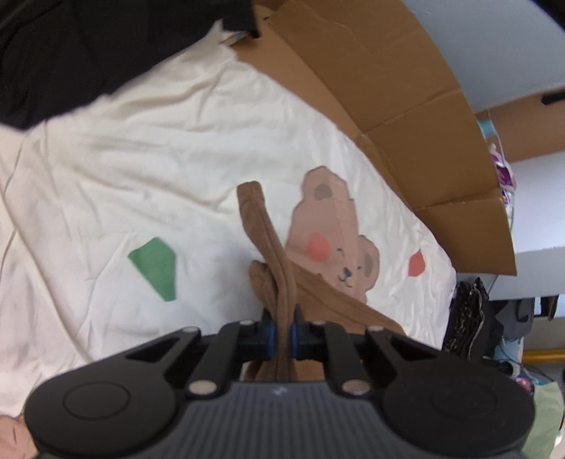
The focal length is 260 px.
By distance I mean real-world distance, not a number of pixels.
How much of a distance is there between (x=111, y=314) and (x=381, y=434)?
22.3cm

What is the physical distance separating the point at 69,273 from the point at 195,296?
12.1cm

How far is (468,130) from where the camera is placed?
1.154ft

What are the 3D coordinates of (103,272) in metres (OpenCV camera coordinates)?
(-0.154, 0.022, 0.187)

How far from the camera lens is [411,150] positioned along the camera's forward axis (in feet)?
1.485

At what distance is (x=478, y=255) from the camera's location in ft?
1.721

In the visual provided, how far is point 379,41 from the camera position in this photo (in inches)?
12.37

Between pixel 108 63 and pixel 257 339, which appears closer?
pixel 257 339

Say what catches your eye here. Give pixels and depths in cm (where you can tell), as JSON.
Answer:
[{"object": "bear", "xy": [332, 230], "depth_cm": 34.4}, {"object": "cream bedsheet", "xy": [141, 170], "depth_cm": 20.8}, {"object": "brown garment", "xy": [279, 275]}, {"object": "cardboard wall", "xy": [406, 106], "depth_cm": 38.8}]

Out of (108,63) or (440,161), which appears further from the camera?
(440,161)

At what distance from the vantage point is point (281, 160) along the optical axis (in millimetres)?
308

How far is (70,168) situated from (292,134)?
267mm

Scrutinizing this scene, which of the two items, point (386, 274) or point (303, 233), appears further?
point (386, 274)

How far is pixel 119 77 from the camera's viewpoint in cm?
16.7

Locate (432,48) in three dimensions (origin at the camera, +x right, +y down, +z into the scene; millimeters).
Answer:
(249, -327, 278)

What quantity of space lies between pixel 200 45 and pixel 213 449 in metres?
0.350

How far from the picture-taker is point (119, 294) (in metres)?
0.193

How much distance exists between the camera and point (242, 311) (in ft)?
0.844
